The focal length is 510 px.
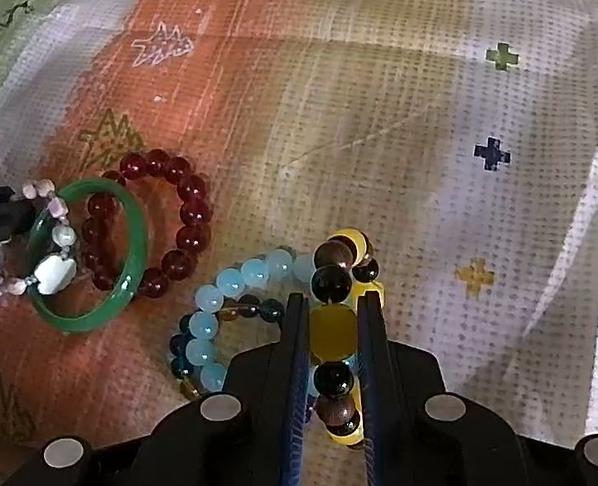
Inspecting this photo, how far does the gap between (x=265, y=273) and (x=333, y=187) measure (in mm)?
48

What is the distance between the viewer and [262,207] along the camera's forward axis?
8.85 inches

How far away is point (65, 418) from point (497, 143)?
0.753 feet

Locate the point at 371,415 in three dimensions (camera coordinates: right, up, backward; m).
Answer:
(0.011, -0.029, -0.080)

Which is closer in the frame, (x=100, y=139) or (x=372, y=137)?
(x=372, y=137)

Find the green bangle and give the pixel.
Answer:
(132, 262)

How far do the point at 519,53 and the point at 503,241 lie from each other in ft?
0.336

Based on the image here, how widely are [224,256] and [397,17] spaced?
0.499ft

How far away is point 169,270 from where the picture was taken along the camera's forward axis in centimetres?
21.7

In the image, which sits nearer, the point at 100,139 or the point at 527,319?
the point at 527,319

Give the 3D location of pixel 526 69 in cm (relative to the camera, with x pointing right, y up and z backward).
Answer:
(11.1, 8.4, -22.1)

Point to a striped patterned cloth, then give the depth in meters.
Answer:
[509, 64], 0.224 meters

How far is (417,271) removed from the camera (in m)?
0.199

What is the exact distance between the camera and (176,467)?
0.066 metres

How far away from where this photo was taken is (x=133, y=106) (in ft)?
0.857

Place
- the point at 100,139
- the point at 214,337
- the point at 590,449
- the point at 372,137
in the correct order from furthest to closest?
the point at 100,139, the point at 372,137, the point at 214,337, the point at 590,449

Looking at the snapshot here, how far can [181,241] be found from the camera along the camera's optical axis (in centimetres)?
22.1

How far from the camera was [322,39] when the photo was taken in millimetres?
252

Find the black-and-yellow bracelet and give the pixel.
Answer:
(333, 329)

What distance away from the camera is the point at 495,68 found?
8.86 inches
